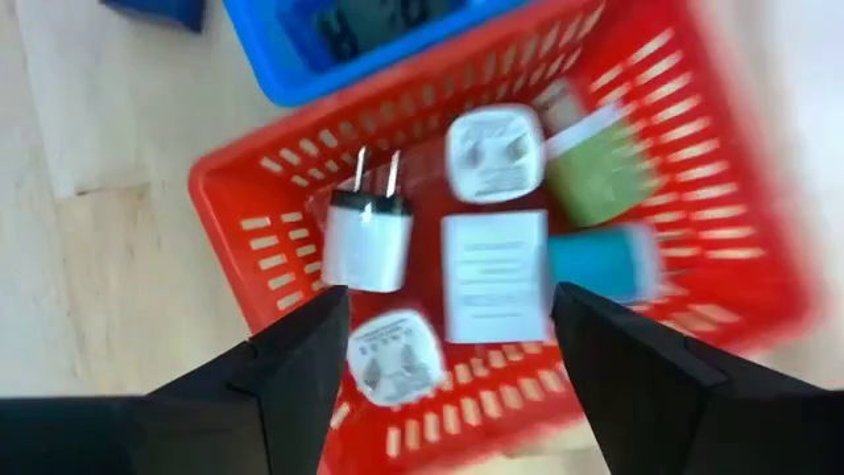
[request] Which way should a wrist camera swing, left or right, to re-center its view from the light blue charger at <604, 259> to the white charger at <371, 218>?
[reply] left
[request] Suppose the image were accidentally flipped horizontally. Would the white charger at <371, 218> then show up to the right or left of the light blue charger at <604, 259>?
[reply] right
